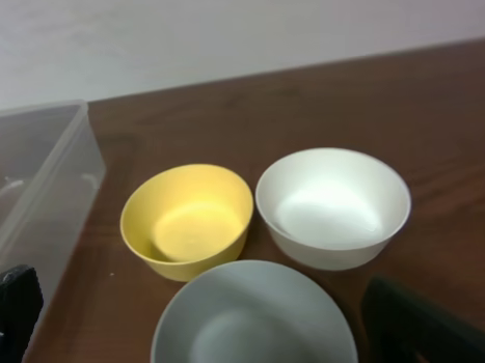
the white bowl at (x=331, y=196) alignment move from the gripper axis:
13 cm to the right, then 8 cm down
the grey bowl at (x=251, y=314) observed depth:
26 cm
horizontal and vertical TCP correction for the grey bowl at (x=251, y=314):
4 cm to the right, then 13 cm down
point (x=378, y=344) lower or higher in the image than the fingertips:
lower
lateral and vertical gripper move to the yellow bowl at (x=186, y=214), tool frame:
1 cm to the left, then 11 cm down
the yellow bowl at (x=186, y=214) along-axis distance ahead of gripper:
23 cm
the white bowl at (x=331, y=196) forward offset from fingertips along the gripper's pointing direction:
22 cm
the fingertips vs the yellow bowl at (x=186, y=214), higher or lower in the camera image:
lower
